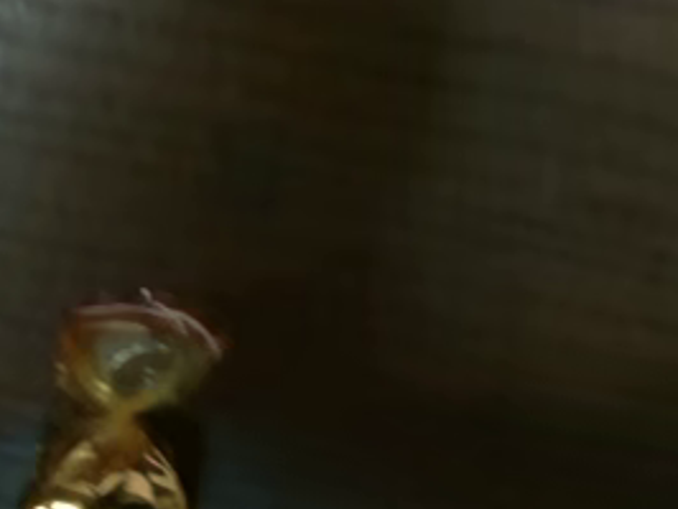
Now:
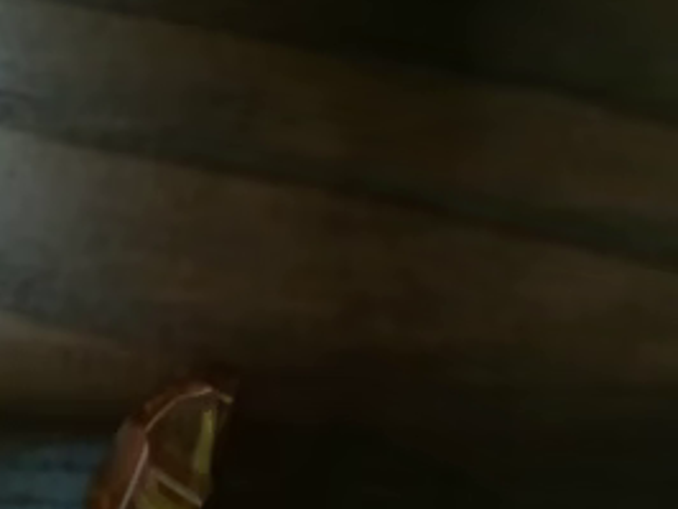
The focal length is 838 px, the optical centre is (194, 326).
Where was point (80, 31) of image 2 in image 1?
out of view
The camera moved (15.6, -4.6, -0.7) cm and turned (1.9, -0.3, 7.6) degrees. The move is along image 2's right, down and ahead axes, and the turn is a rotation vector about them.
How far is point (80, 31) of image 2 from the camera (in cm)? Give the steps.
Match in image 1: out of view, so can't triangulate
Depth by eye ≈ 8.5 cm
